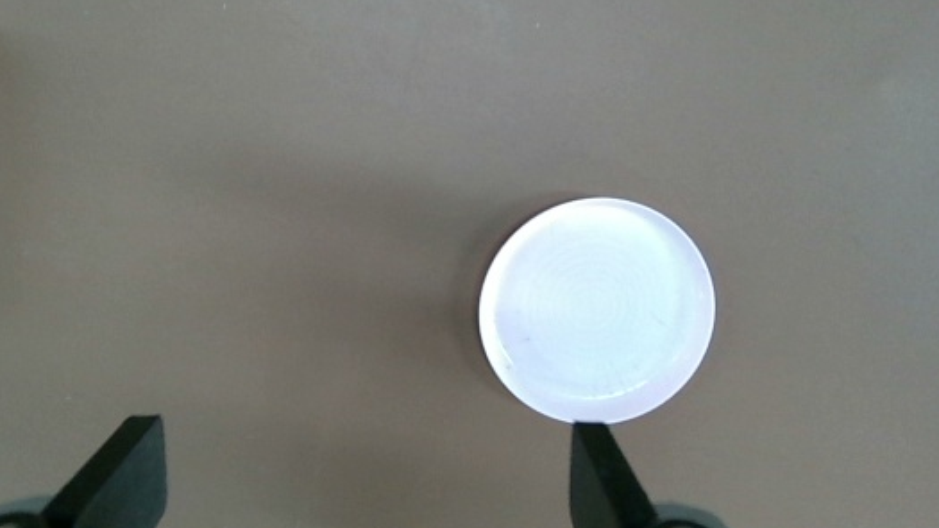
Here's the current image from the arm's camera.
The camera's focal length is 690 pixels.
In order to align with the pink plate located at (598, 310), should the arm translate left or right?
right
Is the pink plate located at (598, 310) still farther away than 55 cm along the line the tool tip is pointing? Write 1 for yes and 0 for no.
0
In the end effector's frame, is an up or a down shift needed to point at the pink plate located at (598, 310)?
down
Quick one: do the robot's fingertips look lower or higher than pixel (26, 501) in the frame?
higher
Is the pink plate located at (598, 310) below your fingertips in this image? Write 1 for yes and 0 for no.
0
